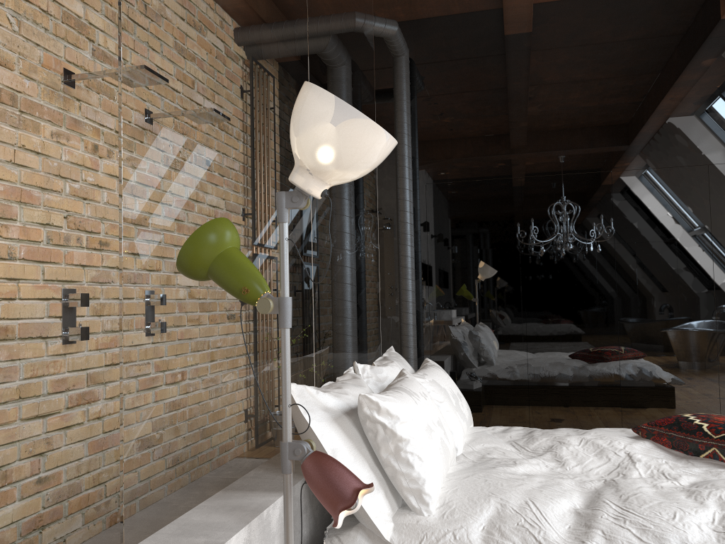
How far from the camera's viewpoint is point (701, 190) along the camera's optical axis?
4.58m

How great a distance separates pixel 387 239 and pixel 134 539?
3824 mm

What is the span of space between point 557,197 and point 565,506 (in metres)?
3.21

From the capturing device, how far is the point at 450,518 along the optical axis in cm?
188

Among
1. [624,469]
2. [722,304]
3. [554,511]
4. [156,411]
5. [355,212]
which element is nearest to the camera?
[156,411]

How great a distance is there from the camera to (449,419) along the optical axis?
2728 millimetres

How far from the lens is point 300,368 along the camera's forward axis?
264 cm

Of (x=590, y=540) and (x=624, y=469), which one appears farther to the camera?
(x=624, y=469)

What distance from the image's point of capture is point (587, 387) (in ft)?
15.4

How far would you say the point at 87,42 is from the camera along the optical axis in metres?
3.00

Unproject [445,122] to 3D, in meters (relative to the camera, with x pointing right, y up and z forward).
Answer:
(0.67, 1.20, 5.05)

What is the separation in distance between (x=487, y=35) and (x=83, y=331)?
3.81 m

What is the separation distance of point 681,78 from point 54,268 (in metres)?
4.39

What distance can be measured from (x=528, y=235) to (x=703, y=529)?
3233 millimetres

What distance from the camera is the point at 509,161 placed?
4.92 meters

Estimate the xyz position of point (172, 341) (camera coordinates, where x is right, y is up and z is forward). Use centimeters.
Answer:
(-51, -18, 168)

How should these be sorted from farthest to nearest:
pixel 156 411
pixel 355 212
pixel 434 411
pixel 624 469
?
pixel 355 212, pixel 624 469, pixel 434 411, pixel 156 411

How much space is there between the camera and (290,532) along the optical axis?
4.85 feet

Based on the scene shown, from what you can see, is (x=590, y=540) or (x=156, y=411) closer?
(x=156, y=411)

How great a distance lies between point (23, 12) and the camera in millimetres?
2602

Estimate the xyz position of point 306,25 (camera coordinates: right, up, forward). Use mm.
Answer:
(-258, 1130, 2875)

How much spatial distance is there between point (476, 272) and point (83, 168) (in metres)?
3.01

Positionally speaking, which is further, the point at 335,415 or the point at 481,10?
the point at 481,10
